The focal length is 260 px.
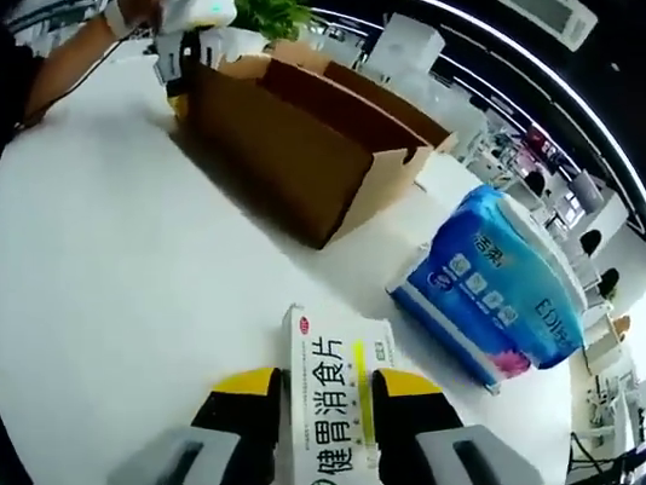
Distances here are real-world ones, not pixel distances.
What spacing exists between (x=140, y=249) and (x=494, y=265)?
0.771 feet

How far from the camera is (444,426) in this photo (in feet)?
0.193

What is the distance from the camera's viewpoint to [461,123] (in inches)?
35.20

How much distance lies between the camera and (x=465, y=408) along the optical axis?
15.3cm

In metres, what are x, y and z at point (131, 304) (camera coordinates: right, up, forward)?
(-0.114, -0.035, 0.116)

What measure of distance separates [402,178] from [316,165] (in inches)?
4.41

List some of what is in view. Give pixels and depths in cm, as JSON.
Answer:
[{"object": "table", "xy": [104, 288], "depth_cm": 11.2}]

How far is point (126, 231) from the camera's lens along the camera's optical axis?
145 millimetres

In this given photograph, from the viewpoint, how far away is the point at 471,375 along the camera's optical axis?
0.179 metres

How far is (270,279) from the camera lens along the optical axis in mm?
171

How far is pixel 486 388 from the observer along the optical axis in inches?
6.85

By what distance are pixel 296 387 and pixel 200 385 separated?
54mm

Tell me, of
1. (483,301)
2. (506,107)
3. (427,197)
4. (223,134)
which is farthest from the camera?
(506,107)

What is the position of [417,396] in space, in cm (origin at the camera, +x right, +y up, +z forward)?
(3.7, -5.8, 7.9)

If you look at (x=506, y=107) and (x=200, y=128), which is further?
(x=506, y=107)

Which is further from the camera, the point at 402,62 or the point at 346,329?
the point at 402,62

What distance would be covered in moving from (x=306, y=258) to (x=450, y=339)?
0.450ft

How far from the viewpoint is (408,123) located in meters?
0.398
